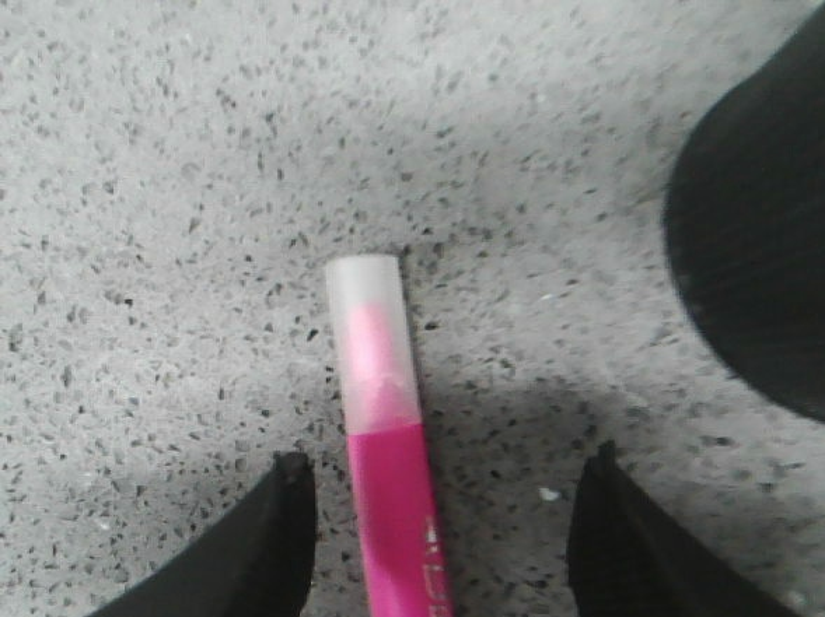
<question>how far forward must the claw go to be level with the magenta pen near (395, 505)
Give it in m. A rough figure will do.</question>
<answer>0.01m</answer>
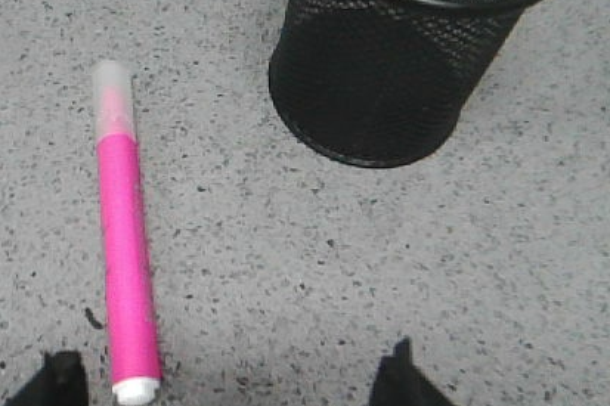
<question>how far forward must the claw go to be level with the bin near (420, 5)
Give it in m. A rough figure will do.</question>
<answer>0.11m</answer>
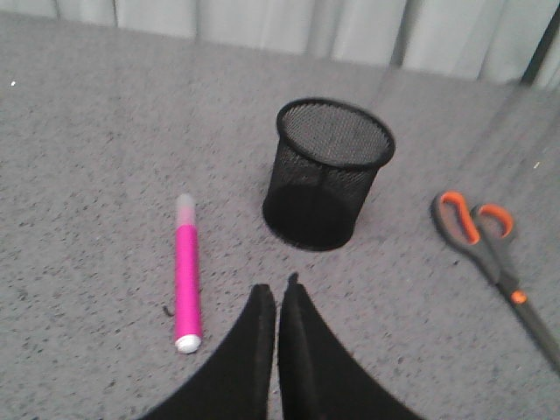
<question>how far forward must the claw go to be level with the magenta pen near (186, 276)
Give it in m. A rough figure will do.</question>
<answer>0.16m</answer>
